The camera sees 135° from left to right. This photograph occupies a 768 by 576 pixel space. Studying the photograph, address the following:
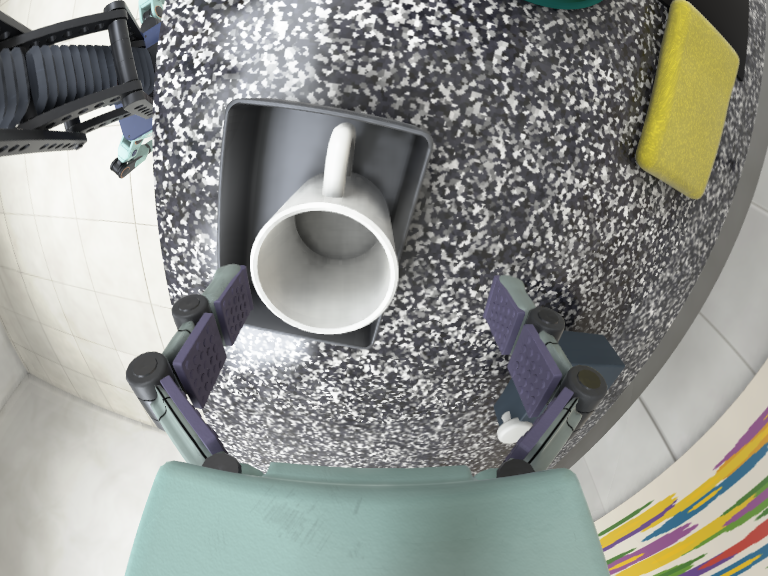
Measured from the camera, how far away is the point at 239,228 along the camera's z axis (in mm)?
225

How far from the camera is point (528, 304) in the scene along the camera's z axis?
11.7 cm

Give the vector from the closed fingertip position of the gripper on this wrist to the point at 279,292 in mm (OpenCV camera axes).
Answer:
(-57, 2, 50)

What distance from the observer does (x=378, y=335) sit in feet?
1.029

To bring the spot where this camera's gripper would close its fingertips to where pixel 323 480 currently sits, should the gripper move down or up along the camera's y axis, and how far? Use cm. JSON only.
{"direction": "down", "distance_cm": 3.2}

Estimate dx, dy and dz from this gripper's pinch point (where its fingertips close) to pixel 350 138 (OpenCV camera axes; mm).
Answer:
(-11, -76, 11)

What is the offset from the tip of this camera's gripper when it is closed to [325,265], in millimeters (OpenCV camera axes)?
(-39, -18, 107)

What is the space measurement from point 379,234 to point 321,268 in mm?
97

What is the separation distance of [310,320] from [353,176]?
0.100m

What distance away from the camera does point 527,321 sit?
0.113m

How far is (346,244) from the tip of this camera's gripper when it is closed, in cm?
11.9

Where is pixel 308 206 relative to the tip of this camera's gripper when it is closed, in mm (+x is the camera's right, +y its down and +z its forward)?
(-29, -39, 8)

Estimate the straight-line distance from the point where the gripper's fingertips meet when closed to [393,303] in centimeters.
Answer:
15.5

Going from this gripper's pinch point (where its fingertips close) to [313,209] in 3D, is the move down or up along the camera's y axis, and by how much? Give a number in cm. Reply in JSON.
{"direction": "up", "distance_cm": 3.8}

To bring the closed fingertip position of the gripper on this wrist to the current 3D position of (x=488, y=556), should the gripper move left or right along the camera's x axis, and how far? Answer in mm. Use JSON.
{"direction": "right", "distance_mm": 21}

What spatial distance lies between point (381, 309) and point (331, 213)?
96mm

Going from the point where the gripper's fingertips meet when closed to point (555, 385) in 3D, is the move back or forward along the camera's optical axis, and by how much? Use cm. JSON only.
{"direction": "back", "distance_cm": 5.1}

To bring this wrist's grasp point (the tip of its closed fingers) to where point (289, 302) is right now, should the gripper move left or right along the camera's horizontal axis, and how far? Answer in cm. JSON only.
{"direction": "left", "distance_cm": 5.1}

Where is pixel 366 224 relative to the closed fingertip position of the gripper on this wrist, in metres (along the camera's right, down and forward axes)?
(-0.002, -0.031, 0.013)

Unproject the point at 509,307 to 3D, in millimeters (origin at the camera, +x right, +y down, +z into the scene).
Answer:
(49, 8, 120)
